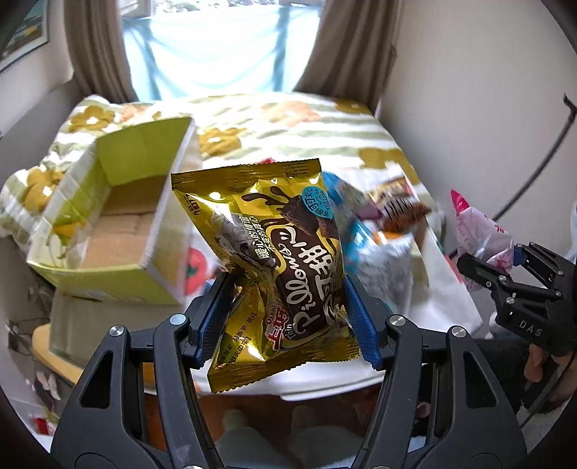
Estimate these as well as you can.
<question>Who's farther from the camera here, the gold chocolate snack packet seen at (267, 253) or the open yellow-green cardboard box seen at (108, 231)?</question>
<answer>the open yellow-green cardboard box</answer>
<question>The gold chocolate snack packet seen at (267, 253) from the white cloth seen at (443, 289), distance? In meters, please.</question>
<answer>about 0.305 meters</answer>
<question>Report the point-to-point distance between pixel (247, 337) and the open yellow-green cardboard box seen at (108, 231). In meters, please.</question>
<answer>about 0.396 meters</answer>
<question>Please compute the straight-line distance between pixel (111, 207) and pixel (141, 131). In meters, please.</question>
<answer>about 0.170 meters</answer>
